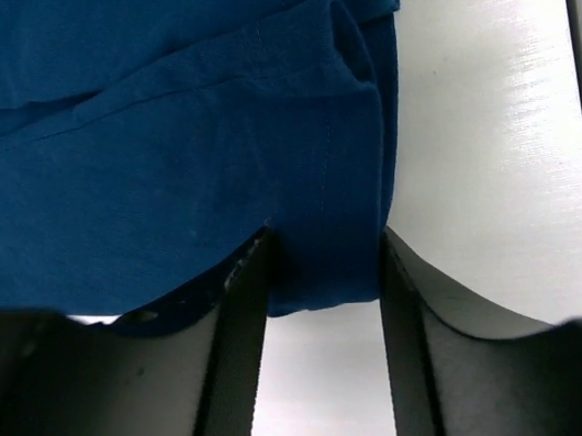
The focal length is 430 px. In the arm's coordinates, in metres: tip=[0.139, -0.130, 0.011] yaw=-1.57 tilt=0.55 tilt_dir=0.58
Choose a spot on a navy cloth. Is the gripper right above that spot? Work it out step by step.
Navy cloth: at (189, 81)
Spot straight below the gripper: (320, 235)
Gap right in the picture ≈ -0.044 m
Gap up in the picture ≈ 0.051 m
Picture right, in the arm's axes = (cos(yaw), sin(yaw)) = (cos(-1.57), sin(-1.57)) = (0.001, -1.000)
Picture up, in the arm's axes = (-sin(yaw), cos(yaw)) = (1.000, 0.001)
Move = gap right × picture right + gap up × picture up = -0.044 × (0.001, -1.000) + 0.051 × (1.000, 0.001) = (0.051, 0.044) m
New position = tip + move = (0.139, -0.130) + (0.051, 0.044) = (0.190, -0.086) m
Length of the move = √(0.051² + 0.044²) = 0.067 m
Lined up (within 0.02 m)? 0.067 ≥ 0.02, so no
